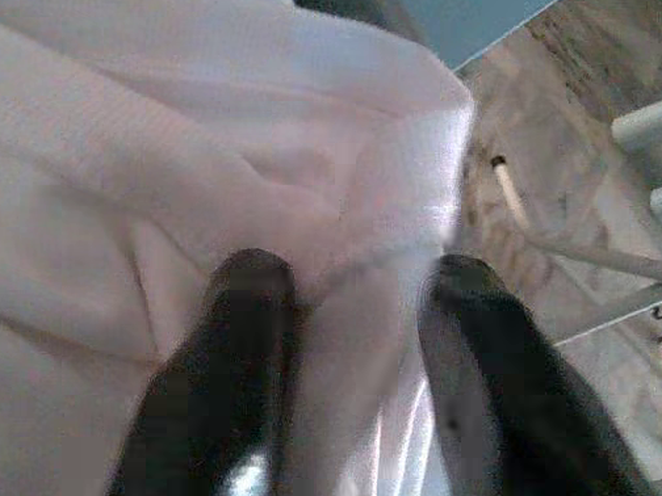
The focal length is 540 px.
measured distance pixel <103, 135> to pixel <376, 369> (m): 0.059
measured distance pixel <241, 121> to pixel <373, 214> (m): 0.033
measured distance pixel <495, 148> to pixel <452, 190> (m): 0.908
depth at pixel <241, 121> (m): 0.103
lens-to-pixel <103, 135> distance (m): 0.089
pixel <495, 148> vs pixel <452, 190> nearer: pixel <452, 190>
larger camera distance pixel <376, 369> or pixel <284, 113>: pixel <284, 113>
